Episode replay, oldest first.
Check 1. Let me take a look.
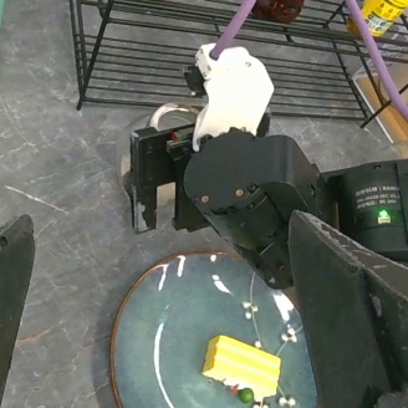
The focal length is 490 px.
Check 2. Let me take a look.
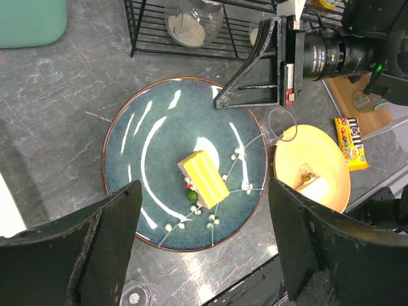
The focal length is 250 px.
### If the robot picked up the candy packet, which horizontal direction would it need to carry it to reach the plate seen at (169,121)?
left

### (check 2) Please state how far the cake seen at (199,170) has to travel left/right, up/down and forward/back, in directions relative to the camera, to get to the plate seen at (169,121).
left 0.037 meters, up 0.059 meters, forward 0.010 meters

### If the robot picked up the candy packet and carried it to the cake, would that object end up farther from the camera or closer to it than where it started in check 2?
closer

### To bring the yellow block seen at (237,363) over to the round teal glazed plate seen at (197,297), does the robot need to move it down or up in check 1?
up

